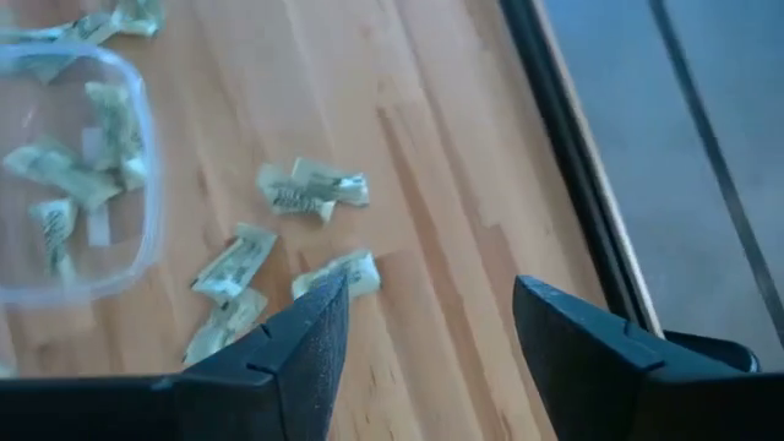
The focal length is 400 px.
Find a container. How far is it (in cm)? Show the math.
Location: (44, 109)
Opposite edges: (82, 45), (82, 301)
Apparent span = 301 - 45 = 256 px
Real span ≈ 17.0 cm
Depth = focal length × real span / apparent span = 400 × 17.0 / 256 = 26.6 cm
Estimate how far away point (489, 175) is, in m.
0.327
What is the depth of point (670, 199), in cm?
141.8
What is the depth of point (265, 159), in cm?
28.8
